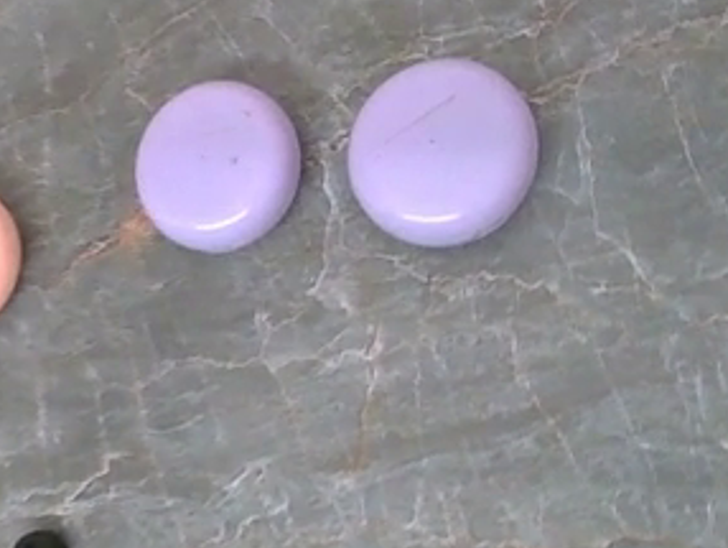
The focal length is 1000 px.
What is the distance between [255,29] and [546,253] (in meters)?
0.11

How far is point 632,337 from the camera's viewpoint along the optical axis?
0.862ft

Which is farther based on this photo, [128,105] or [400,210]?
[128,105]

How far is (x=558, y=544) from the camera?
257mm

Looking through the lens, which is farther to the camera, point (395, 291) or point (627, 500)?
point (395, 291)

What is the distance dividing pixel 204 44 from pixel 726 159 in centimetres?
15.2

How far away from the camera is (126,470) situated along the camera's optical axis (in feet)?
0.95

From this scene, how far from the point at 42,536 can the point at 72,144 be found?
12.5cm

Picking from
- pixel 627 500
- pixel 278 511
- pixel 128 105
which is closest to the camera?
pixel 627 500

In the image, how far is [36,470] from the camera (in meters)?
0.30

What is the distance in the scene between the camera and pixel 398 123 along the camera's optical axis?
10.53 inches

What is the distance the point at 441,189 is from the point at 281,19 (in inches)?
3.29

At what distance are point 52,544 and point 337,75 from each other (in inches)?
6.44

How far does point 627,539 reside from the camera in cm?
25.3

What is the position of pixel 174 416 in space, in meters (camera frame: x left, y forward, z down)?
(0.056, 0.290, 0.042)

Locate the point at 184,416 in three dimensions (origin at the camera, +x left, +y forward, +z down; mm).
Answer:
(53, 289, 42)

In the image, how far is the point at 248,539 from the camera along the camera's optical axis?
0.28 meters

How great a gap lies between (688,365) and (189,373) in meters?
0.14

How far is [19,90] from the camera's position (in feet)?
1.07

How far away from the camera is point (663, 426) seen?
0.842ft

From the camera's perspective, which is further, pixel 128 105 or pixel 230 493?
pixel 128 105

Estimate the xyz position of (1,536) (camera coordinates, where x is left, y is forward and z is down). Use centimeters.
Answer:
(11.4, 29.7, 8.3)

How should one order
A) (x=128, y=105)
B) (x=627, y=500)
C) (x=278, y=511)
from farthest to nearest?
(x=128, y=105)
(x=278, y=511)
(x=627, y=500)
